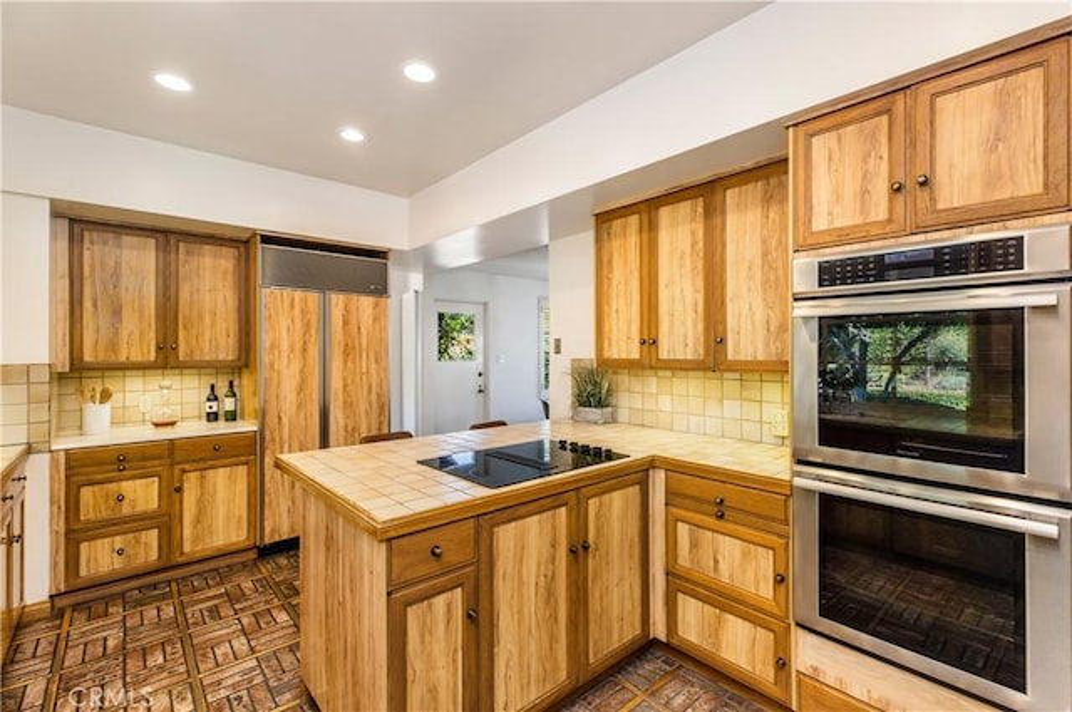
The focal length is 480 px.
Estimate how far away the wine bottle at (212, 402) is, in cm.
365.6
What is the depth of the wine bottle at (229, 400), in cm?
369.3
